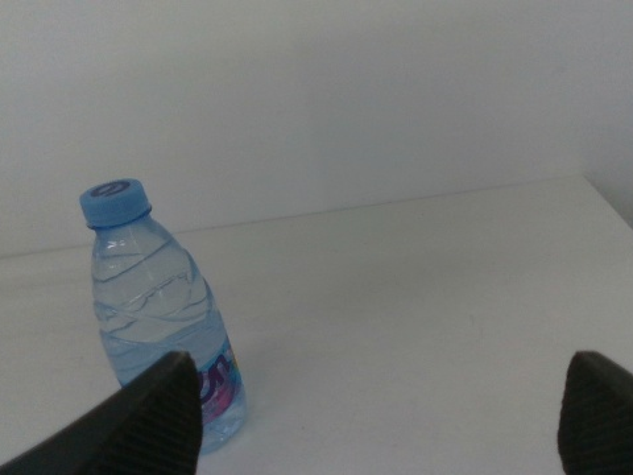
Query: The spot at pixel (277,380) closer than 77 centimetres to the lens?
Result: Yes
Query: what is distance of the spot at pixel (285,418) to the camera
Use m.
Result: 0.369 metres
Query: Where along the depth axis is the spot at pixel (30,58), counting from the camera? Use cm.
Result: 58.3 centimetres
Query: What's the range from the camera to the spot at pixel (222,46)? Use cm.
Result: 56.8 centimetres
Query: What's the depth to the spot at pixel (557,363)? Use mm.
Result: 370 millimetres
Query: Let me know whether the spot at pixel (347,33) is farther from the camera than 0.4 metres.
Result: Yes
